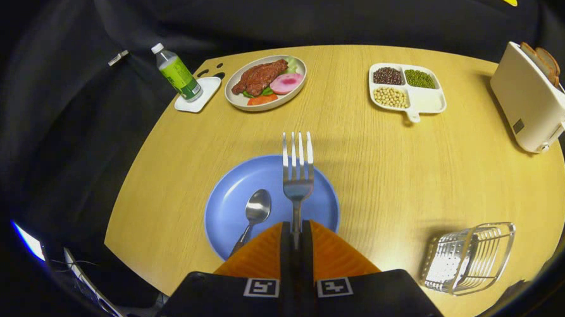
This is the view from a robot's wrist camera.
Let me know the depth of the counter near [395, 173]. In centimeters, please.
27.2 centimeters.

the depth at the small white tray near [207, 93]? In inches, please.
20.6 inches.

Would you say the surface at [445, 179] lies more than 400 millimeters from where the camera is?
No.

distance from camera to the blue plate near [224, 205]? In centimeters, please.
31.5 centimeters.

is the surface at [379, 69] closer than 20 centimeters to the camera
No.

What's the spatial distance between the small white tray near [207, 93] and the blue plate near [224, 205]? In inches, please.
14.8 inches.

